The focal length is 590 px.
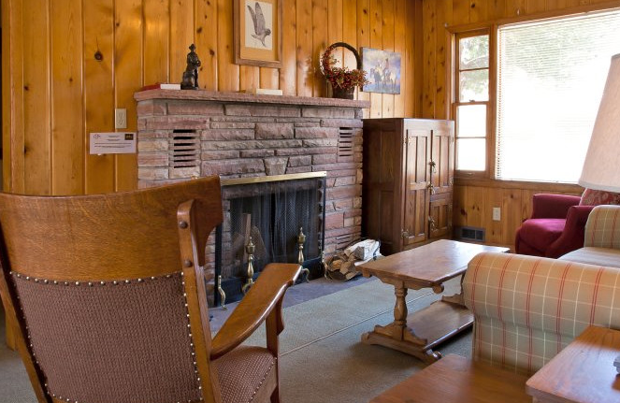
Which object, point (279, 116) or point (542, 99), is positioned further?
point (542, 99)

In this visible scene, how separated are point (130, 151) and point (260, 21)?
1.44m

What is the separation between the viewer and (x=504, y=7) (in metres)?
5.25

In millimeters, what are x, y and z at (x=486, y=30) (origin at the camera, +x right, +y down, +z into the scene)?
(1627, -1576, 5395)

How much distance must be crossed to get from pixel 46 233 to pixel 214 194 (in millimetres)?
349

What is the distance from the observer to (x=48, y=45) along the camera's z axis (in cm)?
318

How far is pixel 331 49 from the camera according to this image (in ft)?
15.5

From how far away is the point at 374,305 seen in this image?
3.77 m

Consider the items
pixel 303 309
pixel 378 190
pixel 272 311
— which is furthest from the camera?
pixel 378 190

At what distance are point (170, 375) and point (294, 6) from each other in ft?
12.4

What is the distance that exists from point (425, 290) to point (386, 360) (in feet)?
4.29

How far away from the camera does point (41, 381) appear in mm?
1363

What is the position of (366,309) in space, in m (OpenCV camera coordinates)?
(0.35, 0.68, 3.70)

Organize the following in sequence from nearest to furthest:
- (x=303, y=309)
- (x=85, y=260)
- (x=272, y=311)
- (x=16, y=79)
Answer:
(x=85, y=260) → (x=272, y=311) → (x=16, y=79) → (x=303, y=309)

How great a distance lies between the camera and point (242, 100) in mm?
3817

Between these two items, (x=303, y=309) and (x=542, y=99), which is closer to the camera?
(x=303, y=309)

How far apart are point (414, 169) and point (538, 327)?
3.17 m

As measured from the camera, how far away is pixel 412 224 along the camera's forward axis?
501 cm

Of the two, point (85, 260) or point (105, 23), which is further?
point (105, 23)

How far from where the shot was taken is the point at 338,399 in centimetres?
245

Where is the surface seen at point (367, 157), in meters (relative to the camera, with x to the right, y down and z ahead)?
(0.49, -0.38, 5.06)

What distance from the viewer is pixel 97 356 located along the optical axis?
1.26m

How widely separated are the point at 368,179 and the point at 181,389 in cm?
390
